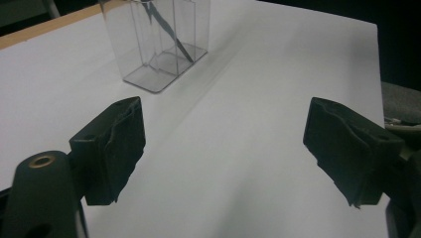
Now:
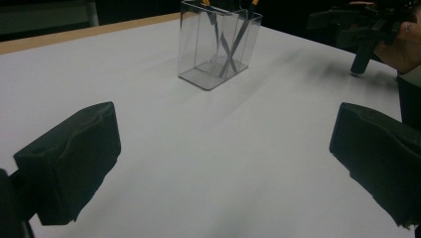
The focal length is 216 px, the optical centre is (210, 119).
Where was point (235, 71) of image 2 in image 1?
[191, 61]
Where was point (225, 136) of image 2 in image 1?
[177, 150]
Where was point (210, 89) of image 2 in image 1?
[160, 91]
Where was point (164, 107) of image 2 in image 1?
hidden
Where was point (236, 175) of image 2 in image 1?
[188, 201]
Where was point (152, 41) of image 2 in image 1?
[96, 36]
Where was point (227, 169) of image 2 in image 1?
[178, 195]
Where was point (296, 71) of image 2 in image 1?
[263, 47]
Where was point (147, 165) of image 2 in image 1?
hidden
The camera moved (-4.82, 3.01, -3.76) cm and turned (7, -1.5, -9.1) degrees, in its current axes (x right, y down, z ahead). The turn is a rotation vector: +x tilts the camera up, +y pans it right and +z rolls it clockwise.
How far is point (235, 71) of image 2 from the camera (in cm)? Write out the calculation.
Same point in image 1: (191, 61)
Lens distortion: small
Without the rotation = (191, 61) rotated by (-7, 1.5, 9.1) degrees = (204, 87)
Parallax in x = 204 - 235 = -31 px
Pixels from centre = 204 - 210 = -6 px
Depth = (focal length × move right - pixels from centre × move ahead) / parallax = (216 × (-4.82) - (-6) × (-3.76)) / (-31) = (-1041.12 - 22.56) / (-31) = -1063.68 / (-31) = 34.3 cm
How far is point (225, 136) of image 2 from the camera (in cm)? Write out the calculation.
Same point in image 1: (177, 150)
Lens distortion: small
Without the rotation = (177, 150) rotated by (-7, 1.5, 9.1) degrees = (175, 172)
Parallax in x = 175 - 225 = -50 px
Pixels from centre = 175 - 210 = -35 px
Depth = (focal length × move right - pixels from centre × move ahead) / parallax = (216 × (-4.82) - (-35) × (-3.76)) / (-50) = (-1041.12 - 131.6) / (-50) = -1172.72 / (-50) = 23.5 cm
